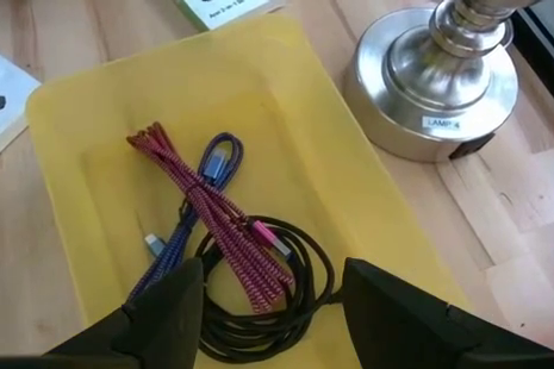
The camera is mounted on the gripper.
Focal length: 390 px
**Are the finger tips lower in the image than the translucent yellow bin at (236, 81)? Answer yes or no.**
Yes

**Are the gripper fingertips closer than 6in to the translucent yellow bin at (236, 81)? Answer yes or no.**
No

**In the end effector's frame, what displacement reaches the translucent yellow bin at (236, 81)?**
0.7in left, 1.8in up and 9.4in forward

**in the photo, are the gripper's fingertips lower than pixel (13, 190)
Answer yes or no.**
Yes

